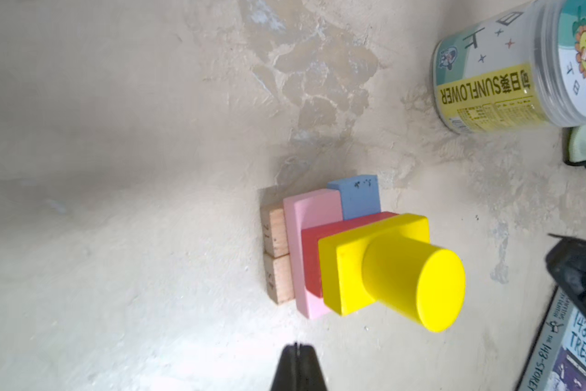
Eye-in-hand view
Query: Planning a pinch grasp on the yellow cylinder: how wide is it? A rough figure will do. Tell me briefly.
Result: Roughly 3 cm.
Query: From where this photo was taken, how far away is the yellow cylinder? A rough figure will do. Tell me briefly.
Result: Depth: 12 cm.
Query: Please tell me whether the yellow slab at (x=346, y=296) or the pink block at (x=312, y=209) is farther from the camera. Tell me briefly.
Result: Looks like the pink block.
